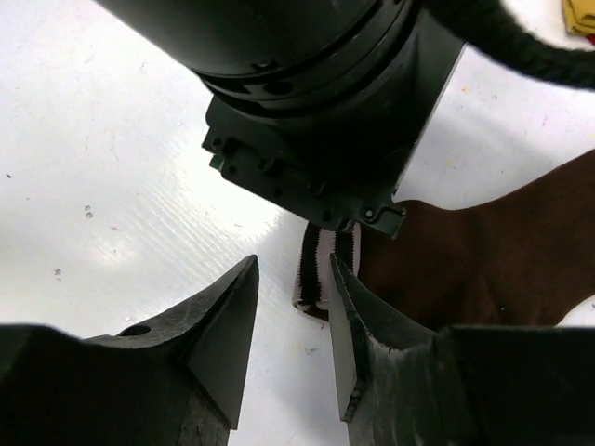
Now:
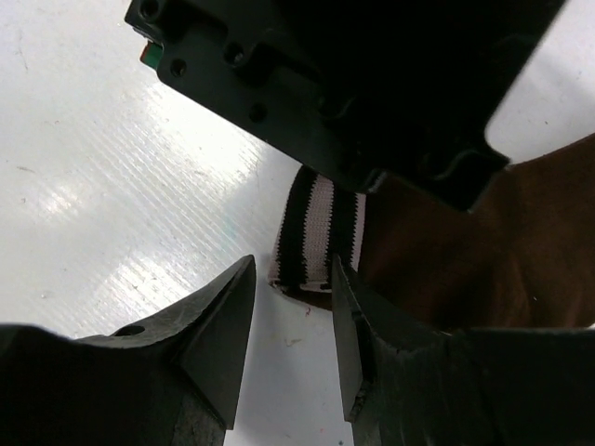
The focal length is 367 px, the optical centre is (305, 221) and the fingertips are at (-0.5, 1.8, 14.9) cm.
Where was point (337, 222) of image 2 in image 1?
[339, 252]
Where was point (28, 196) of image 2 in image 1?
[117, 248]
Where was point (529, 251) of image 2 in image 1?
[494, 271]
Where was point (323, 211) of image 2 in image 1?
[328, 246]
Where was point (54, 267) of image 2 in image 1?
[135, 298]
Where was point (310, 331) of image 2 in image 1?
[324, 341]
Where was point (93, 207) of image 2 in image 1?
[162, 254]
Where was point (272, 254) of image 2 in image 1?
[295, 282]
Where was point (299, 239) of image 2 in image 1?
[313, 268]
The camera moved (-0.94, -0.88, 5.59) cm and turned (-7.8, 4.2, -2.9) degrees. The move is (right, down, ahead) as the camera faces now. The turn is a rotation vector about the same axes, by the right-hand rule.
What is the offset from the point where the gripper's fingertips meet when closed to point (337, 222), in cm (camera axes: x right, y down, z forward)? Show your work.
Same point in image 1: (339, 252)
Lens distortion: small
Without the rotation = (339, 252) rotated by (7.8, -4.2, 2.9) degrees = (312, 203)
Shift in x = 312 − 337 = -25 px
Pixels from centre = 312 − 305 = 7 px
Depth = (focal length × move right − pixels from centre × move ahead) ÷ shift = (367 × (-0.94) − 7 × 5.59) ÷ (-25) = (-344.98 − 39.13) ÷ (-25) = -384.11 ÷ (-25) = 15.4 cm
Right of the camera = (x − centre x) × depth ÷ focal length = (337 − 305) × 15.4 ÷ 367 = 1.3 cm
Down from the camera = (y − centre y) × depth ÷ focal length = (222 − 221) × 15.4 ÷ 367 = 0.0 cm
From the fingertips = (right, down, depth) − fingertips = (1.3, 0.0, 15.4) − (-0.5, 1.8, 14.9) = (1.8, -1.8, 0.5) cm
Between the fingers? no
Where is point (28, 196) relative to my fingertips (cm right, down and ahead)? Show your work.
Same point in image 1: (117, 248)
Lens distortion: small
Without the rotation = (117, 248) rotated by (7.8, -4.2, 2.9) degrees = (82, 187)
Shift in x = 82 − 28 = 54 px
Pixels from centre = 82 − 305 = -223 px
Depth = (focal length × move right − pixels from centre × move ahead) ÷ shift = (367 × (-0.94) − (-223) × 5.59) ÷ 54 = (-344.98 − (-1246.57)) ÷ 54 = 901.59 ÷ 54 = 16.7 cm
Right of the camera ≈ -12.8 cm
Down from the camera ≈ -1.1 cm
From the fingertips = (right, down, depth) − fingertips = (-12.8, -1.1, 16.7) − (-0.5, 1.8, 14.9) = (-12.3, -2.9, 1.8) cm
Between the fingers? no
